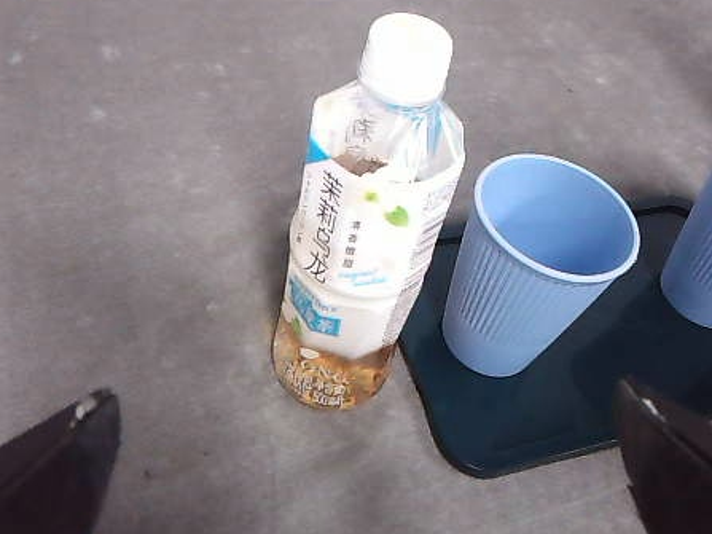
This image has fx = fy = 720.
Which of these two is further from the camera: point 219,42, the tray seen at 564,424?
That's point 219,42.
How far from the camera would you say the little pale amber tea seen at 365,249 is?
0.284m.
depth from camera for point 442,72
It's about 0.245m away.
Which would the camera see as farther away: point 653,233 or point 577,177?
The farther one is point 653,233.
